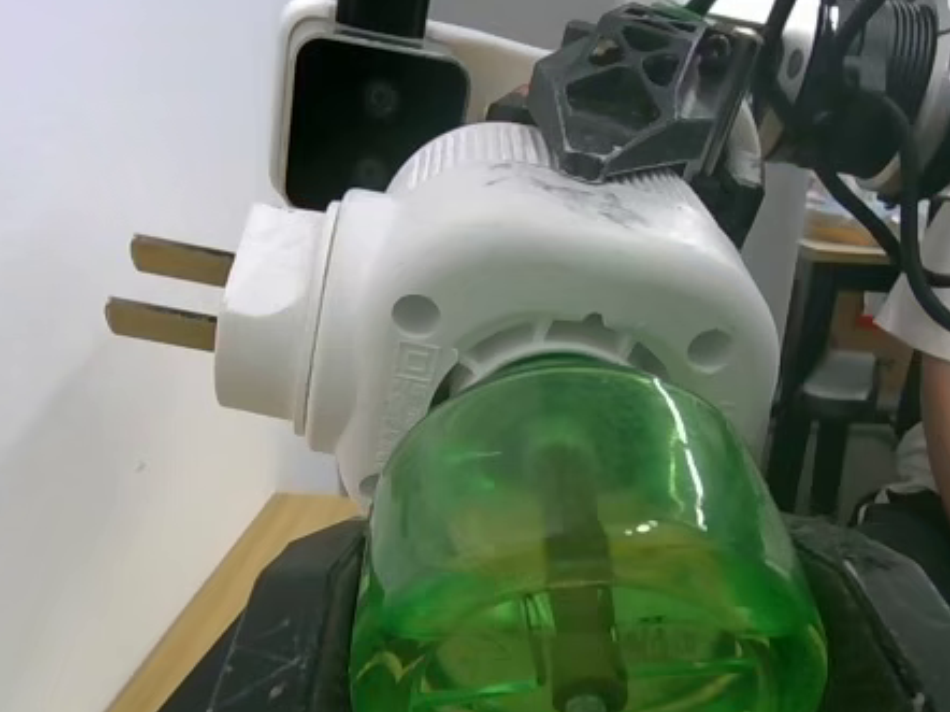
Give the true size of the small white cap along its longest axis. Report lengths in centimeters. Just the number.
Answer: 2.6
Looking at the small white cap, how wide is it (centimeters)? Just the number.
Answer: 1.1
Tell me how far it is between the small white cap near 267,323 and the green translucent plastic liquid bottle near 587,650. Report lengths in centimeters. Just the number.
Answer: 5.7
